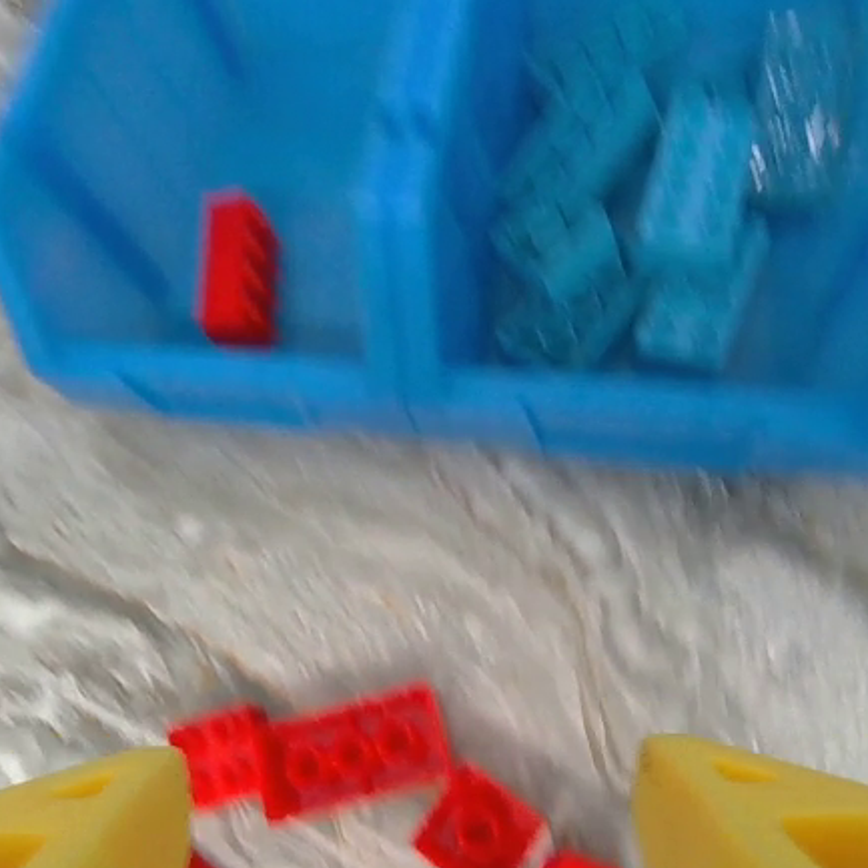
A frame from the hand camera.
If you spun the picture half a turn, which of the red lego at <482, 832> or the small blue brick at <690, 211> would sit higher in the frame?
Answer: the red lego
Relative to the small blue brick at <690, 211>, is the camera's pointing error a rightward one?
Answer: no
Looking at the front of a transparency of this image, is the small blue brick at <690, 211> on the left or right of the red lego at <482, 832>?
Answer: right
